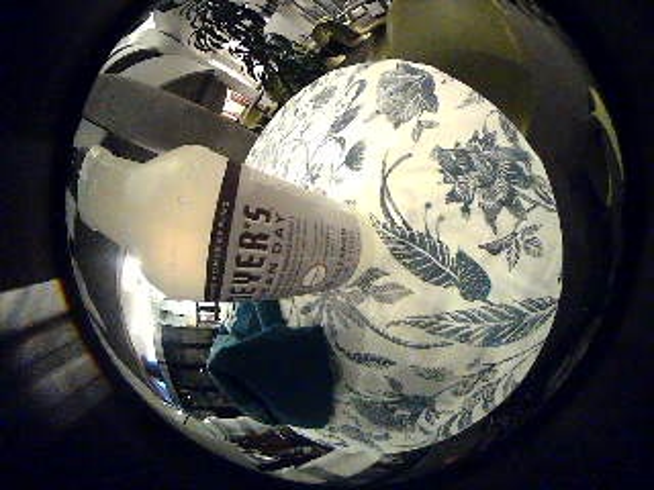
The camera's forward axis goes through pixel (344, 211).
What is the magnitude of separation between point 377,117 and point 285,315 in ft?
0.94

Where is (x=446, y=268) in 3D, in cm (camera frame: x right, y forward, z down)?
(6.8, 9.0, 4.3)

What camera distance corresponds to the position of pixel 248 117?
2545 millimetres

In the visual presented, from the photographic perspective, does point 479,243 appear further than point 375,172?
No

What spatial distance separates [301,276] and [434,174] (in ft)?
0.39

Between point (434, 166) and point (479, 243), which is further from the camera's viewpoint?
point (434, 166)

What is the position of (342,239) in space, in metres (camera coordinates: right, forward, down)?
(-0.003, 0.096, 0.022)

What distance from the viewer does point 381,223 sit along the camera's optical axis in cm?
13.1

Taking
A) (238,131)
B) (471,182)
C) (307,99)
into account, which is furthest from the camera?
(238,131)

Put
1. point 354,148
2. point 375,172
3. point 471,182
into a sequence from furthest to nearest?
point 354,148 → point 375,172 → point 471,182

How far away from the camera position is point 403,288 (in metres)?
0.10

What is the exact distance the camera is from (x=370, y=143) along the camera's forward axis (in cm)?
16.1

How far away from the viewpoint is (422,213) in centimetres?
11.1

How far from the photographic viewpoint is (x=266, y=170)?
0.35 meters

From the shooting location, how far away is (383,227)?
0.13 meters

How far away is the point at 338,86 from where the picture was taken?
24.5cm

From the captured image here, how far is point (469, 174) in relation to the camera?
94 mm

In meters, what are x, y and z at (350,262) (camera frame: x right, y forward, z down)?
(0.002, 0.102, 0.039)

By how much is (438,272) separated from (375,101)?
20.1 centimetres

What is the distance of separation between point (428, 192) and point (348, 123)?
0.475ft

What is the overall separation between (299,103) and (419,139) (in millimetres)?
362

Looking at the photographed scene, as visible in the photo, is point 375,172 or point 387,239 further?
point 375,172

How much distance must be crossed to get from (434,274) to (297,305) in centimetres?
16.6
